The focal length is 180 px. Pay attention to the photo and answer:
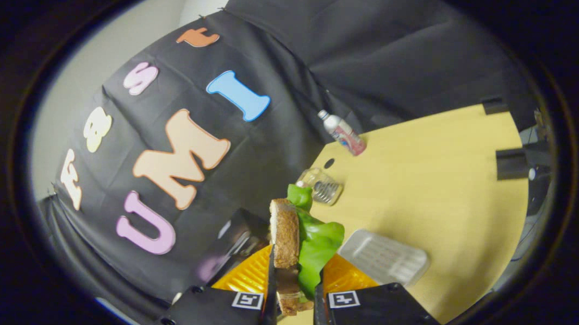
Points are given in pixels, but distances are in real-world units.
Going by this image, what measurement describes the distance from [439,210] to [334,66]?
89.7cm

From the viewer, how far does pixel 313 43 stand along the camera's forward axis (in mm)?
725

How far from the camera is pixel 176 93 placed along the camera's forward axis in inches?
24.73

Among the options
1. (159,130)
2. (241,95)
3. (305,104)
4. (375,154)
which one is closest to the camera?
(375,154)

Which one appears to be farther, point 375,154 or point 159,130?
point 159,130

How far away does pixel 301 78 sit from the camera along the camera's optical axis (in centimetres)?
84.5

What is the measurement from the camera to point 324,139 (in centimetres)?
87.7

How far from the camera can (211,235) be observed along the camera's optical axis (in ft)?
2.056

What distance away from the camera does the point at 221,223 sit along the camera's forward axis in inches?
25.55

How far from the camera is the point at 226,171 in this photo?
67.6 centimetres

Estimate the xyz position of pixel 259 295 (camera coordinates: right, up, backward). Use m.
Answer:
(-0.015, -0.069, -0.058)

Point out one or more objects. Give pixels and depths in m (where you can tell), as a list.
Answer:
- glass jar (320, 185)
- plastic bottle (342, 133): 0.519 m
- small metal tray (384, 257)
- light wooden table (435, 190): 0.256 m
- sandwich (287, 234): 0.105 m

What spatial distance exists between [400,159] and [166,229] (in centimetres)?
88.2

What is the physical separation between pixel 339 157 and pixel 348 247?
41.6 centimetres

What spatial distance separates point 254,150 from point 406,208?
1.974 feet

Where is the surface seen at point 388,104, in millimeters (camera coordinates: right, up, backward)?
(520, 364, -801)

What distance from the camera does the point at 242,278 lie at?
78 millimetres

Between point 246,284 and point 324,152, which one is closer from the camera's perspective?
point 246,284
